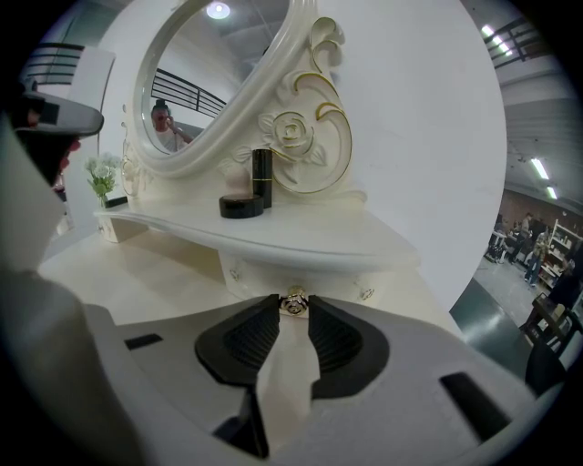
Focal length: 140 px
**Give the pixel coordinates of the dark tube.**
column 261, row 177

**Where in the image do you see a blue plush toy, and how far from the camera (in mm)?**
I'd need a view that shows the blue plush toy, and this one doesn't.

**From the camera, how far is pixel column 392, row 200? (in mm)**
Around 201 mm.

